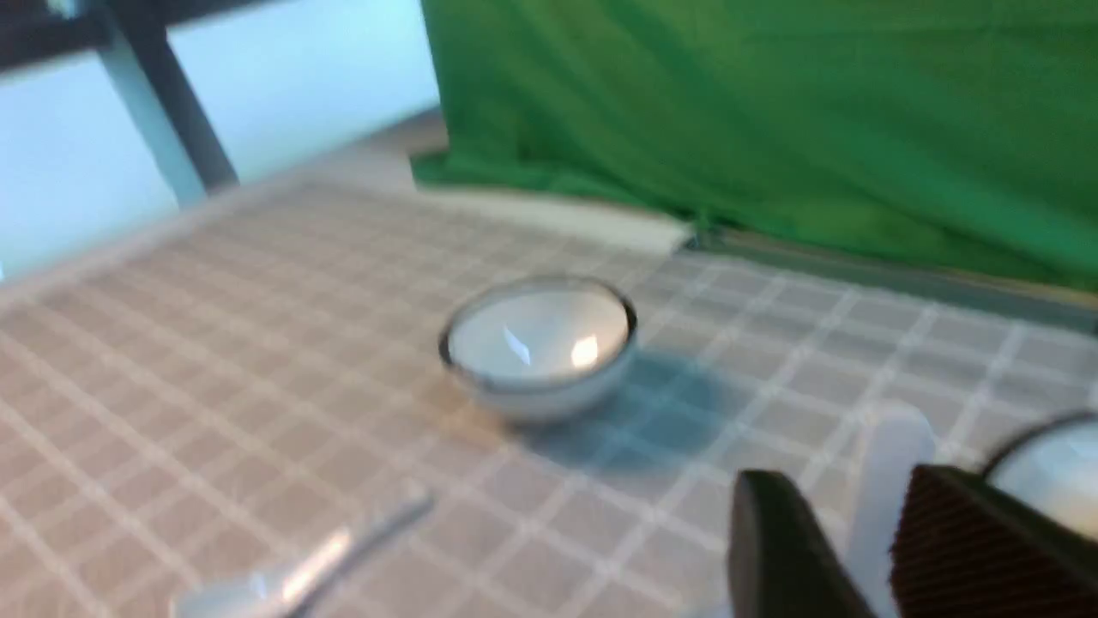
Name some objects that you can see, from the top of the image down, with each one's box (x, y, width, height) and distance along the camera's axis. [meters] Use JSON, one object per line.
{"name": "green cloth", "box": [415, 0, 683, 289], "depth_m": 0.464}
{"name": "white bowl", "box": [439, 276, 198, 146], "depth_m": 0.460}
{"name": "white bowl", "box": [984, 412, 114, 128], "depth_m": 0.347}

